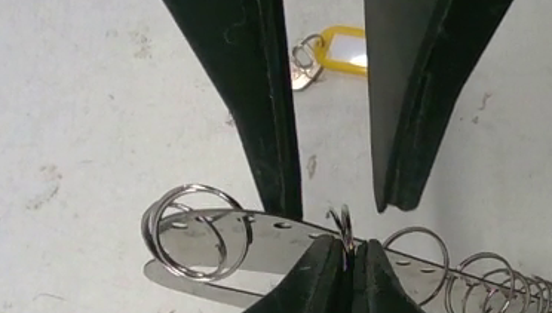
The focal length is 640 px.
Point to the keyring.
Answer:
(205, 235)

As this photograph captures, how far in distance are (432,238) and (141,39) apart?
0.189 m

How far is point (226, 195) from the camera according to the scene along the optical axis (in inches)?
11.90

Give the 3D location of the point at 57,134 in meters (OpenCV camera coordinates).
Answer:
(-0.112, -0.011, 0.356)

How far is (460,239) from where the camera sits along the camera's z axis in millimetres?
254

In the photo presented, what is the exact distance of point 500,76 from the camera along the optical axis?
0.268 meters

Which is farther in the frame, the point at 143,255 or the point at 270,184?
the point at 143,255

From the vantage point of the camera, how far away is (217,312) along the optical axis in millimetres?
290

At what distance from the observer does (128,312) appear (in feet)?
1.008

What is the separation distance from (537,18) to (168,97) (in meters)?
0.182

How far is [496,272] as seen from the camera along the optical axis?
0.800 ft

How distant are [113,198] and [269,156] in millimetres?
216

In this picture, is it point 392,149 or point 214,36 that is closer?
point 214,36

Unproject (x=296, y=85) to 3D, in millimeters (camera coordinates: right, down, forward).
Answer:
(11, -33, 306)

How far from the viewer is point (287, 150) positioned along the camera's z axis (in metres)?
0.129

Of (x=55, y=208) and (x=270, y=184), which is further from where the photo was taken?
(x=55, y=208)

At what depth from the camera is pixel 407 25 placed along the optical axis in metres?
0.122
